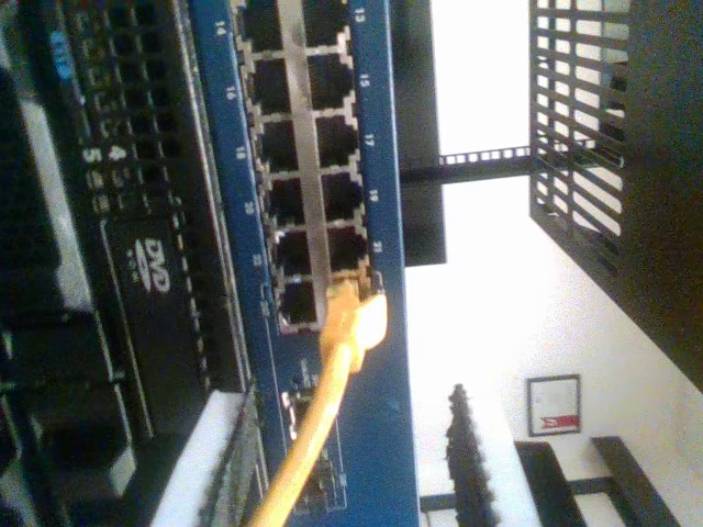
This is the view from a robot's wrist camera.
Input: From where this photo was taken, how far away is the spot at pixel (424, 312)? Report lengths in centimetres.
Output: 292.7 centimetres
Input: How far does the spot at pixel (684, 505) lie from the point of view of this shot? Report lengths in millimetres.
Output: 2832 millimetres
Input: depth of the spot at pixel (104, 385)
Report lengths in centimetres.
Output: 16.7 centimetres
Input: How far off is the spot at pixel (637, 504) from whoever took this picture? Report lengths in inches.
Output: 109.0 inches
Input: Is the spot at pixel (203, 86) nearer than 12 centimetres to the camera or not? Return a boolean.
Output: false
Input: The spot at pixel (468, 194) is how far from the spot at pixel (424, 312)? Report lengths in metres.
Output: 0.547 metres
